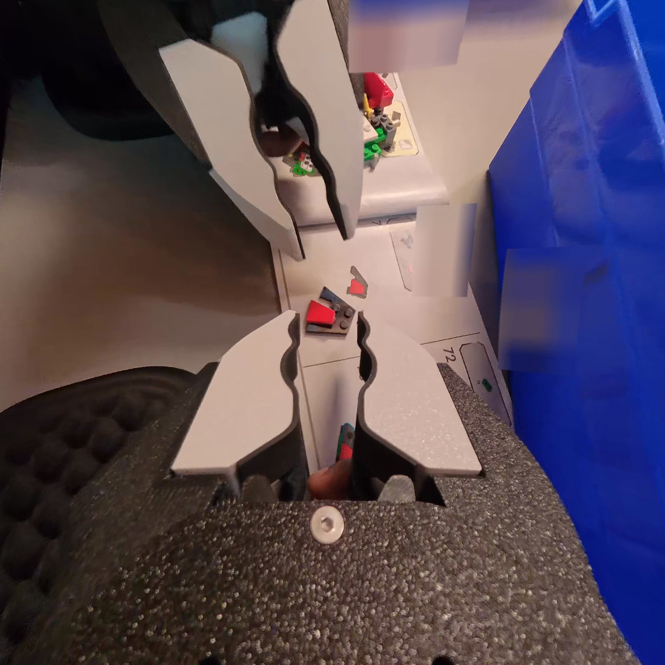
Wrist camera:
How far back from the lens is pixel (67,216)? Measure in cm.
17.6 cm

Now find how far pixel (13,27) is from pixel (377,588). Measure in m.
0.331 m

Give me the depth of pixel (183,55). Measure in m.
0.105 m

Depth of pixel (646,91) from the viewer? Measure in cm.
9.9 cm

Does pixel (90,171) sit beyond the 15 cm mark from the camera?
yep

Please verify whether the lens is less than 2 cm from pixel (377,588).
nope

